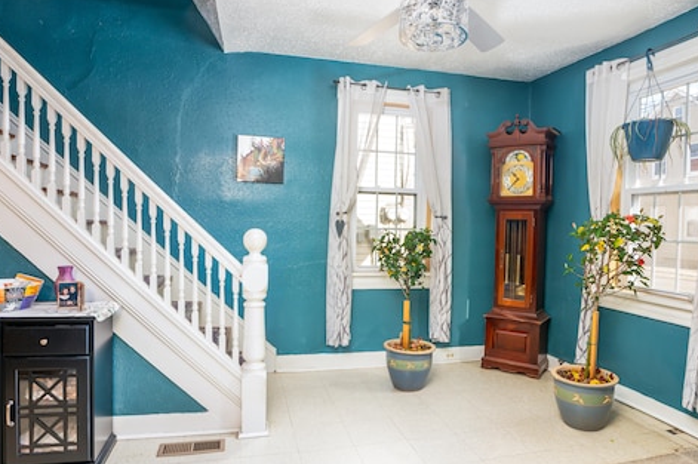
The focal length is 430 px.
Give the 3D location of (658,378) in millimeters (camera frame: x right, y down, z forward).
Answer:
(2201, 1042, 2977)

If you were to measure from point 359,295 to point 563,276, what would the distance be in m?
1.90

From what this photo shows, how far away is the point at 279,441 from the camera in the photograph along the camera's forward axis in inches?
104

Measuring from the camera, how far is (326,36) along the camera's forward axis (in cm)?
345

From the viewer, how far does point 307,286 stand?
13.0 ft

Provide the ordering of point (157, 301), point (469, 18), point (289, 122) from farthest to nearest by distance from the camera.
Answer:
point (289, 122), point (157, 301), point (469, 18)

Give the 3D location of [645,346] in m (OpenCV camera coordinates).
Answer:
(2.18, 0.84, 3.09)

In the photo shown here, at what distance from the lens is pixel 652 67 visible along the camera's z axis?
306 centimetres

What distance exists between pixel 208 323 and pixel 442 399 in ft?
6.10

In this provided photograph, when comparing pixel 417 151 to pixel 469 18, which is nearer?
pixel 469 18

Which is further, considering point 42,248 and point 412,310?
point 412,310

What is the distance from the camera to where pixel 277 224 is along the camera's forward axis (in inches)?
154

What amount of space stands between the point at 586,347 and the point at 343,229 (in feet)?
7.23

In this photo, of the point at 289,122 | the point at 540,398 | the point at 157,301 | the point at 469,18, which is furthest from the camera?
the point at 289,122

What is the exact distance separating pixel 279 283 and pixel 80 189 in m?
1.78

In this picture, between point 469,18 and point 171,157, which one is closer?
point 469,18

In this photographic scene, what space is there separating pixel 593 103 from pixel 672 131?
877 mm

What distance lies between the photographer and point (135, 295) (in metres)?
2.64

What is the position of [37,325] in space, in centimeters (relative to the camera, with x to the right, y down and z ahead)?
(-161, 48, 224)

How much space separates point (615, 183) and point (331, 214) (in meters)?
2.34

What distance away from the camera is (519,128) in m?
3.87

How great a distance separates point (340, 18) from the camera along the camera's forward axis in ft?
10.3

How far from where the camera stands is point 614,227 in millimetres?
2762
